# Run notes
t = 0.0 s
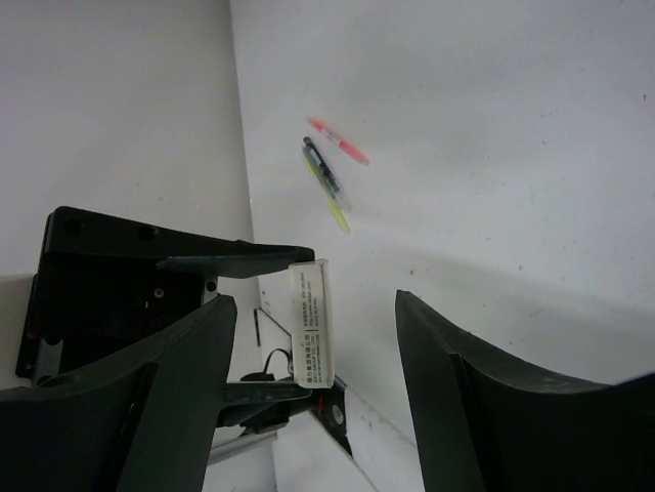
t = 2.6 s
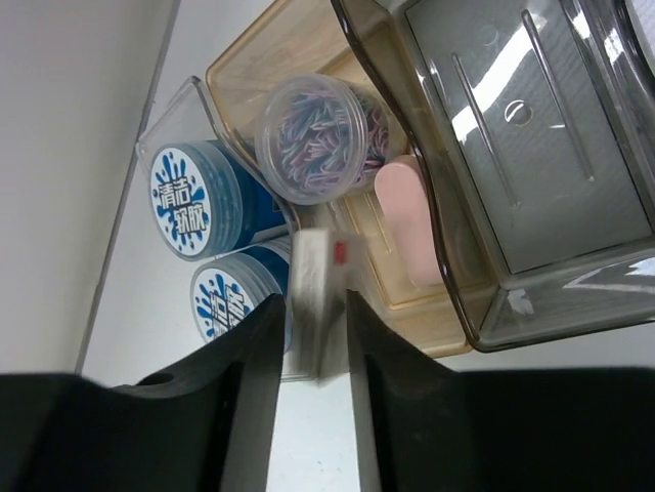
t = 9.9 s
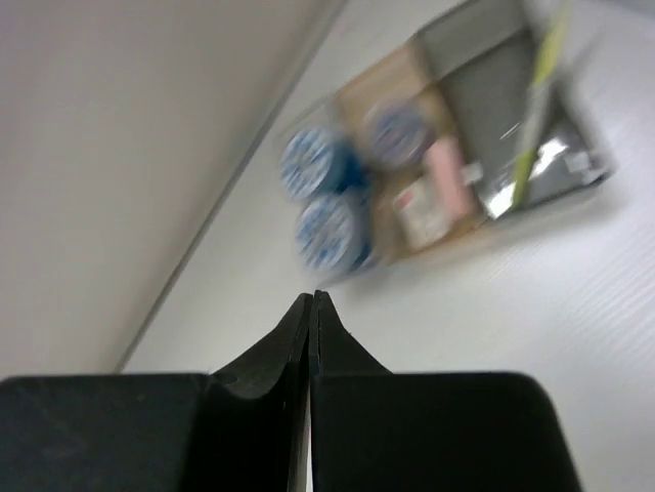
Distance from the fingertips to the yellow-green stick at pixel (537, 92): twenty-three centimetres.
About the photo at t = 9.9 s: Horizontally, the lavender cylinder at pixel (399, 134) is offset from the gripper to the right.
